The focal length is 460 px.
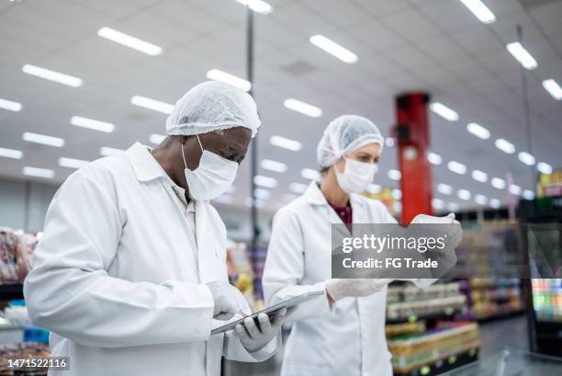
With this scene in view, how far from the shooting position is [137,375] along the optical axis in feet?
3.92

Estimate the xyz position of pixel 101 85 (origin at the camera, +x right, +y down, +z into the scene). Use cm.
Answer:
(-278, -159, 713)

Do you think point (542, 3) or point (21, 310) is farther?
point (542, 3)

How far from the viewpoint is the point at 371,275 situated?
118 centimetres

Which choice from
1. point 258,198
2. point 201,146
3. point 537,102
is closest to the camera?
point 201,146

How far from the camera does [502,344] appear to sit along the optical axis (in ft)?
26.0

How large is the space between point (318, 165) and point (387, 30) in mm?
4609

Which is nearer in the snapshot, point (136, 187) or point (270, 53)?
point (136, 187)

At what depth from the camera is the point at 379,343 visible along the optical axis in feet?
6.25

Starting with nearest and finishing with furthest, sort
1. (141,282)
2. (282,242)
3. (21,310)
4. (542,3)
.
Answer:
1. (141,282)
2. (282,242)
3. (21,310)
4. (542,3)

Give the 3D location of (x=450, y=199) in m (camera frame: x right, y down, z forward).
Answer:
(8.22, 0.53, 22.36)

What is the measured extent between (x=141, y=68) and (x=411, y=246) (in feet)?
21.9

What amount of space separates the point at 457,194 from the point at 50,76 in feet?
64.0

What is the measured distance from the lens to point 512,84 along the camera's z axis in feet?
26.5

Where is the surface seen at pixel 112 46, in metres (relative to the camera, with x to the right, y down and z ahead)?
(-2.24, -1.88, 6.12)

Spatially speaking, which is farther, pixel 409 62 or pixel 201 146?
pixel 409 62

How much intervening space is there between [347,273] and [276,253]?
71cm

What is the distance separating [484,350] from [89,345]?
24.8 ft

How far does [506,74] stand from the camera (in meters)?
7.64

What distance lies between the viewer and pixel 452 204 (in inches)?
967

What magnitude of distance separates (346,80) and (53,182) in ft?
17.0

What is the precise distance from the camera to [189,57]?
680 cm

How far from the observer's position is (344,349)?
181cm
